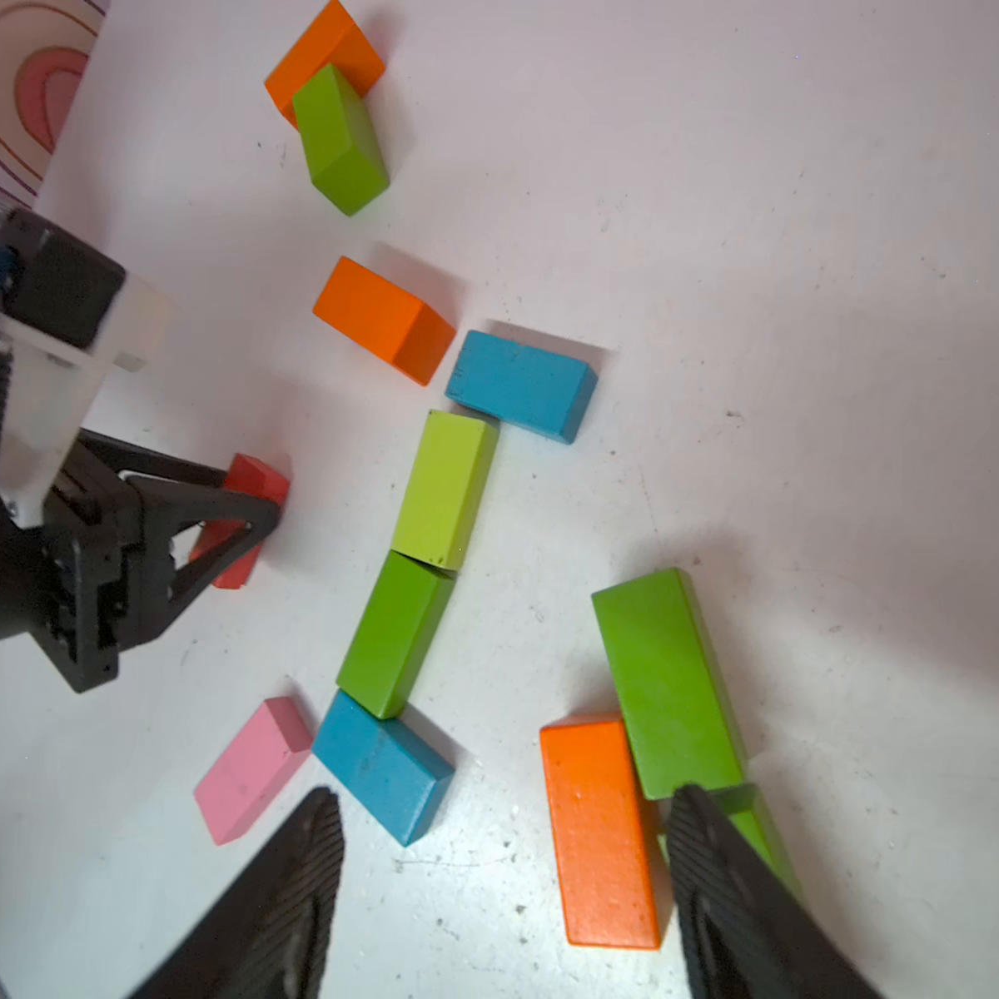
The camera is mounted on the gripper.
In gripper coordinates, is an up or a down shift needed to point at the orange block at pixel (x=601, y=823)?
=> Down
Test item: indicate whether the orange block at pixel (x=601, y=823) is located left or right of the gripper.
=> right
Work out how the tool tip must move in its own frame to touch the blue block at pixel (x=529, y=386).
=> Right 0.006 metres; up 0.024 metres; forward 0.160 metres
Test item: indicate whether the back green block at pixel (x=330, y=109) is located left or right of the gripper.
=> left
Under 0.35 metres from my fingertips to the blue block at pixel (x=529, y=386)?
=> Yes
